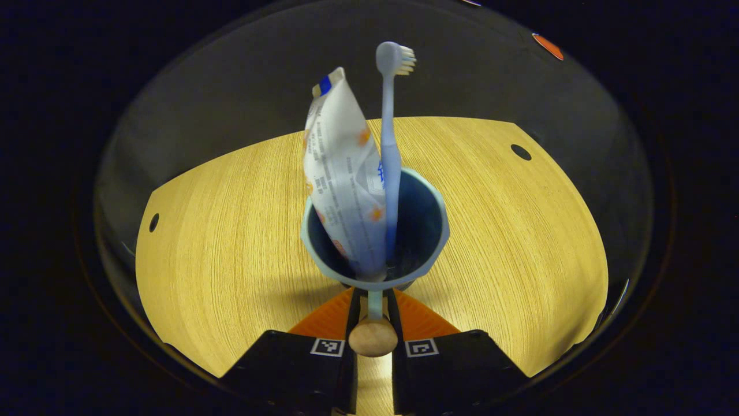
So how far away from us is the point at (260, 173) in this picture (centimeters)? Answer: 31.4 cm
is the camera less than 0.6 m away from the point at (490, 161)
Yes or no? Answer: Yes
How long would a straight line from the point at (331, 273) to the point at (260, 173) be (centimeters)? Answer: 31.6 cm
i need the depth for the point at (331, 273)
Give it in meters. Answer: 0.094 m
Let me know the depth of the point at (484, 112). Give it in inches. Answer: 12.3 in
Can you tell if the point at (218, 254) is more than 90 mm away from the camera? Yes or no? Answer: Yes
